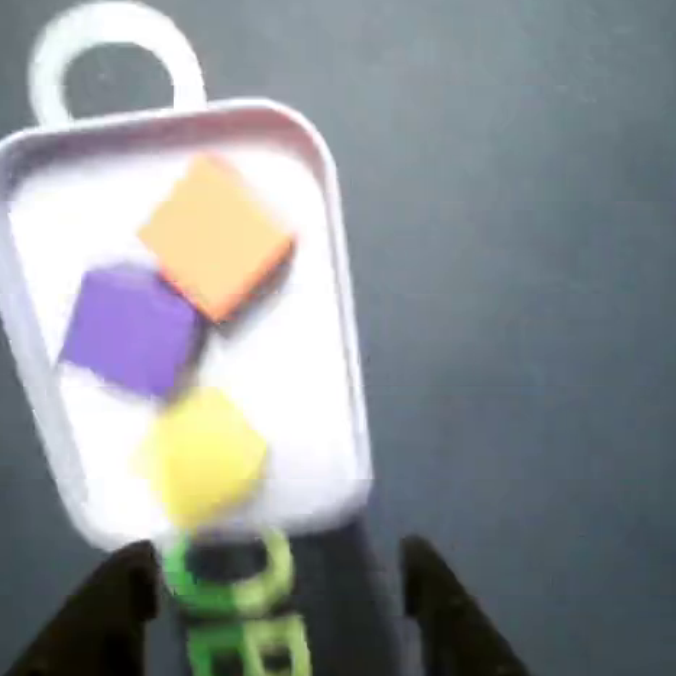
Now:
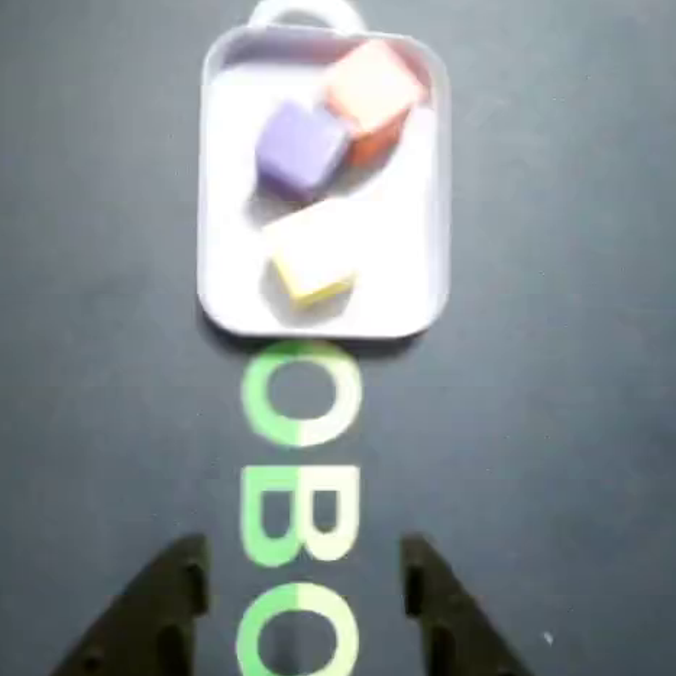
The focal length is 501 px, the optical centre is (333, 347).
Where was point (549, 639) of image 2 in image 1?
out of view
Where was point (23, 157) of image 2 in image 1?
out of view
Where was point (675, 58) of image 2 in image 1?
out of view
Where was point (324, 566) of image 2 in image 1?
out of view
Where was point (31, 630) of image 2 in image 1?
out of view
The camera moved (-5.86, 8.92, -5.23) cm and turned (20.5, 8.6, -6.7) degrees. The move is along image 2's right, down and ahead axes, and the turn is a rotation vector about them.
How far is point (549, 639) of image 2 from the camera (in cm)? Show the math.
Match in image 1: out of view, so can't triangulate
Estimated depth ≈ 17.9 cm
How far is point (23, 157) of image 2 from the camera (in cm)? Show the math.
Match in image 1: out of view, so can't triangulate
Estimated depth ≈ 16.6 cm
